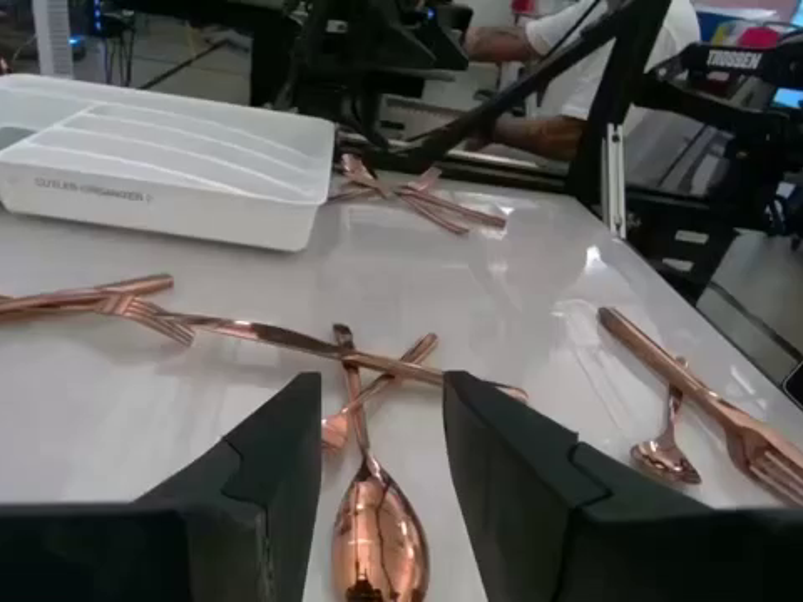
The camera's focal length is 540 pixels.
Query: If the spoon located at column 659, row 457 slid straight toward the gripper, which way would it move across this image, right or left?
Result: left
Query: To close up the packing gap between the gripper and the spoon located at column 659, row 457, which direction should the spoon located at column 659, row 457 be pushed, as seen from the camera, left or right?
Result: left
